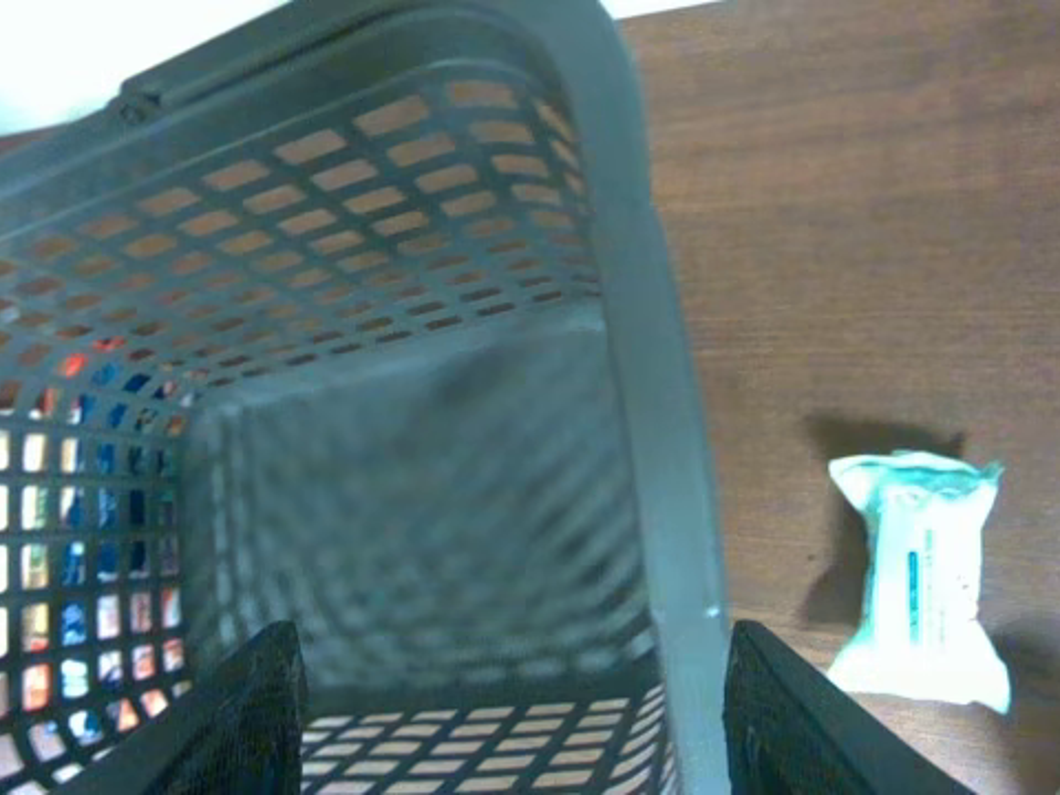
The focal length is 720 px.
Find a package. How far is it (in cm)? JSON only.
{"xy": [919, 654], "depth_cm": 34.7}
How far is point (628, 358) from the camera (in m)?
0.17
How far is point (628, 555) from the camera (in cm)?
41.5
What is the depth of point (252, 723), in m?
0.08
